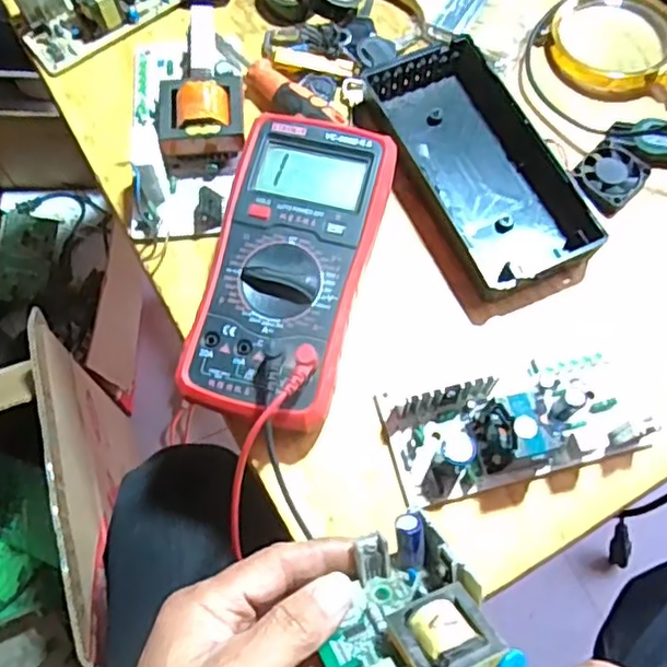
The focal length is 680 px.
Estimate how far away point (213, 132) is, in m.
0.43
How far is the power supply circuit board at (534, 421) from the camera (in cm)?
37.4
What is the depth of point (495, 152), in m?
0.43
